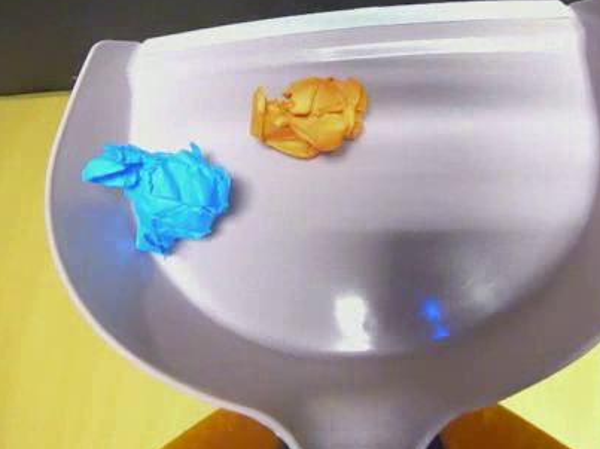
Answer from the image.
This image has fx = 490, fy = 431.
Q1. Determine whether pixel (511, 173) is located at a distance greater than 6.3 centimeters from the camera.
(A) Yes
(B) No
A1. A

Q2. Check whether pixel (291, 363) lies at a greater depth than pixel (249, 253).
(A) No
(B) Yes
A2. A

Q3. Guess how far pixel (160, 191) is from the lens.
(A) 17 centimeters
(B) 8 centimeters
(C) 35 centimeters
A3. A

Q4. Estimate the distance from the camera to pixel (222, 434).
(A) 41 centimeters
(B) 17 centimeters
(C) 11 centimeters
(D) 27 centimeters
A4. C

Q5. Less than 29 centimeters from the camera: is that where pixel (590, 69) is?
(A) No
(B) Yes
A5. B

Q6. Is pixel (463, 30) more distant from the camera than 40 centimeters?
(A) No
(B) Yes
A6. A

